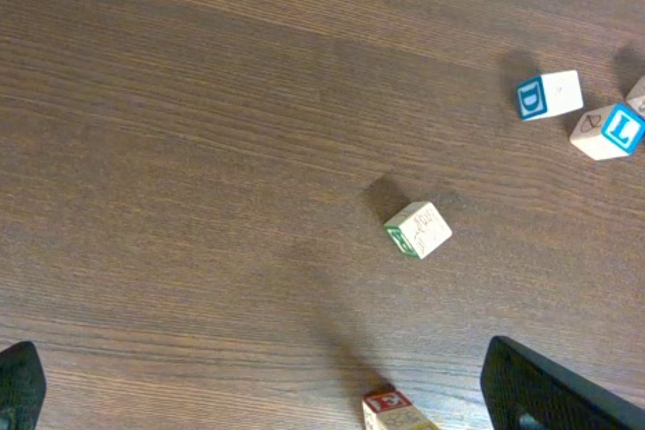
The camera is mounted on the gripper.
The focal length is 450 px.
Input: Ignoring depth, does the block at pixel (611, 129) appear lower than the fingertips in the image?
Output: no
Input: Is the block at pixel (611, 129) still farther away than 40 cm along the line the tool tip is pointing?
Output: no
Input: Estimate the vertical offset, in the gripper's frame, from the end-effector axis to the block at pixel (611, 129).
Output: down by 2.6 cm
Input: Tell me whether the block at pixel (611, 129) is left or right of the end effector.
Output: right
